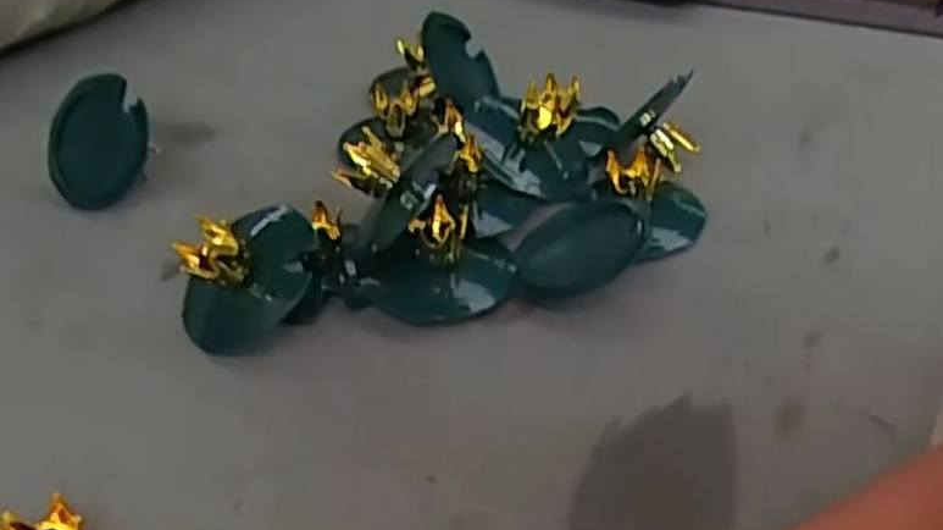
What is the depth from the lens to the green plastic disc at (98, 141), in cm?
54.2
